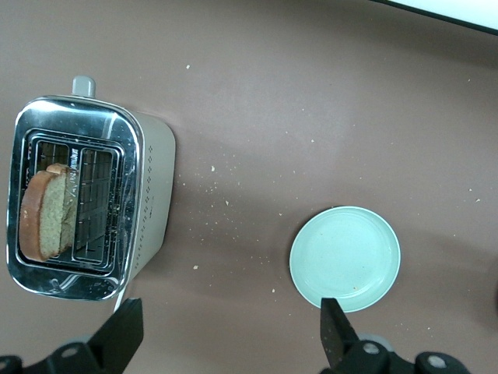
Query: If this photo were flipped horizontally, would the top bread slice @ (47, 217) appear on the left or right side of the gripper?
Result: right
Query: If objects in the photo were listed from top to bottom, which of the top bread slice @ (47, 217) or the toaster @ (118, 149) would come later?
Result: the top bread slice
